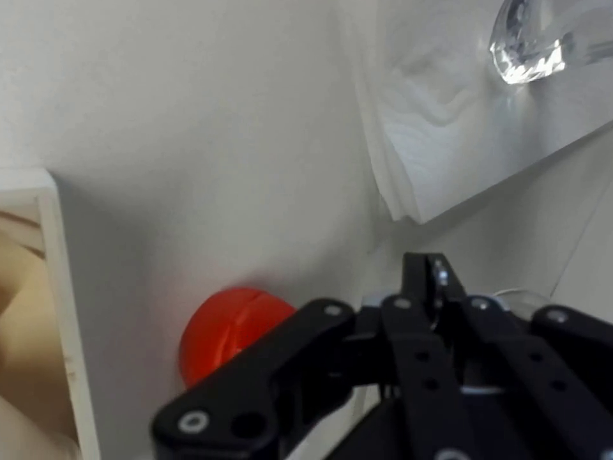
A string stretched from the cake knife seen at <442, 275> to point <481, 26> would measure 184 millimetres.
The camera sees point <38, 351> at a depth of 182 millimetres.
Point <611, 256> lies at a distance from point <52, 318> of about 359 millimetres.
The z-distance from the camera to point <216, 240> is 211 millimetres.
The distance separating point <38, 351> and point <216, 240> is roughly 78 millimetres.
